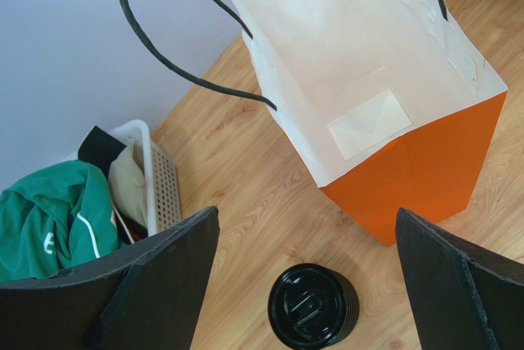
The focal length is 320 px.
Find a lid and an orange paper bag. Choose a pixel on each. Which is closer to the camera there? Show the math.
Lid: at (306, 298), depth ≈ 35.6 cm
Orange paper bag: at (382, 85), depth ≈ 46.4 cm
Depths: 35.6 < 46.4
Closer to the camera: lid
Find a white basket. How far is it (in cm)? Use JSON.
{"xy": [132, 132], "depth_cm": 52.8}
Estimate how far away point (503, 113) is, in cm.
40.6
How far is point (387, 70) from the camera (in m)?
0.436
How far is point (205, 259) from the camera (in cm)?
12.9
